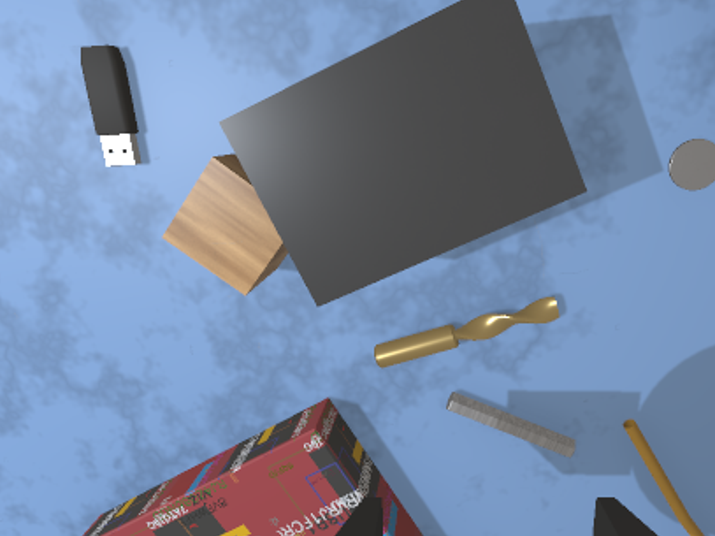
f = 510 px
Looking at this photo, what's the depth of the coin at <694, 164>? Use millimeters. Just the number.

180

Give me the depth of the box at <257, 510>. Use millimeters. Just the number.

228

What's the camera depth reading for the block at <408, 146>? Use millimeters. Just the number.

133

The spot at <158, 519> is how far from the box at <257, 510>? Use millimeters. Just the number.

44

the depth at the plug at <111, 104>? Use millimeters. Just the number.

208

